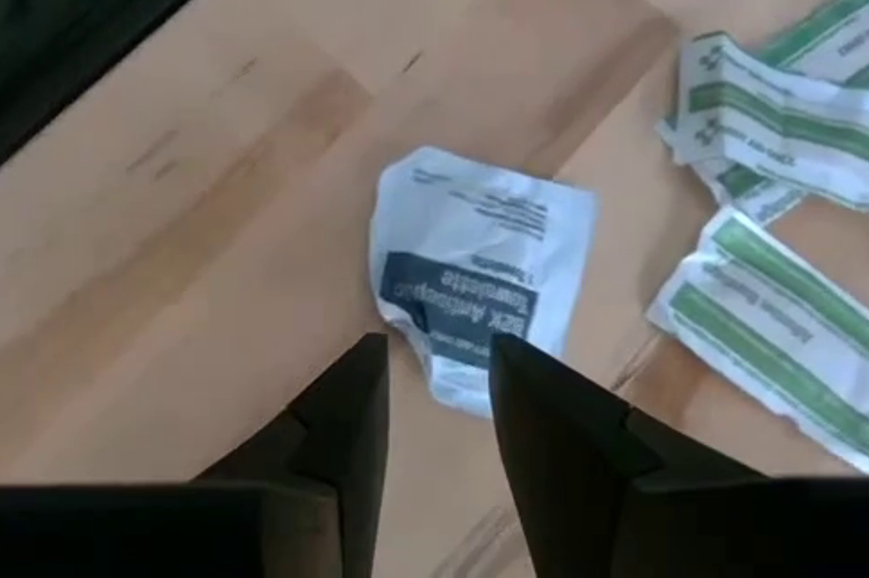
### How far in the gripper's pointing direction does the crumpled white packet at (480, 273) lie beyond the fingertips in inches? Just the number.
1

